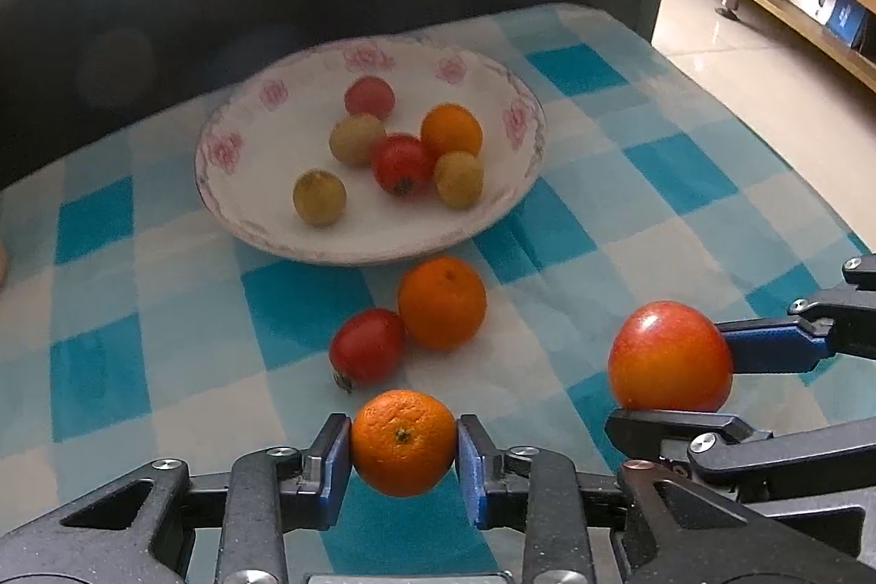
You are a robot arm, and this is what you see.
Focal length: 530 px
Check whether the small round tan-brown fruit at (317, 191) measures more than 1 cm from side to side. Answer in JSON. -> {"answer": true}
Planning a pinch grasp on the small red oval tomato at (400, 160): how wide is it (centimeters)? Round it. Answer in JSON. -> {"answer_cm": 3}
What's the z-distance of the small red oval tomato at (400, 160) from the camera (centimeters)? Round it. Answer in JSON. -> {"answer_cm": 24}
i need the depth for the small round tan-brown fruit at (317, 191)
Report lengths in centimeters. Round it. Answer in JSON. -> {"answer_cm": 24}
